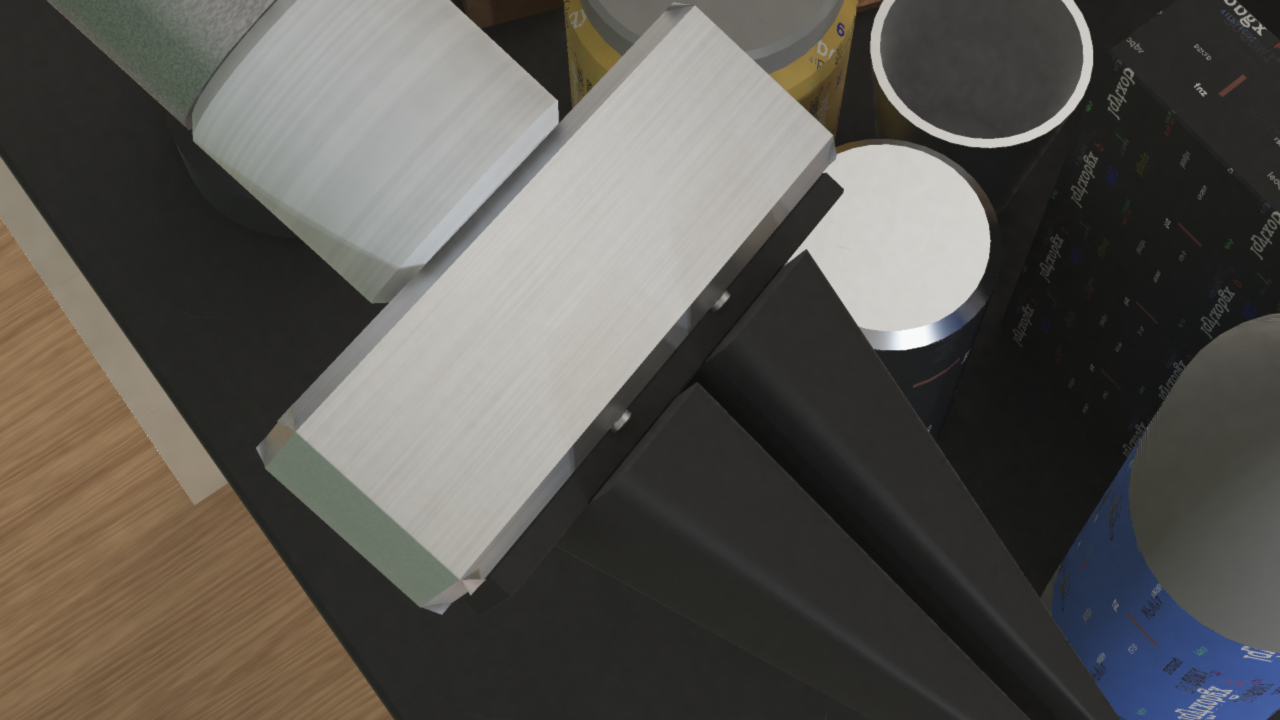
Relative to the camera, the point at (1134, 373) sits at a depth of 0.64 metres.
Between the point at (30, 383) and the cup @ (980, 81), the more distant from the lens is the point at (30, 383).
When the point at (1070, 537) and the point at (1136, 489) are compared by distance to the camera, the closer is the point at (1136, 489).
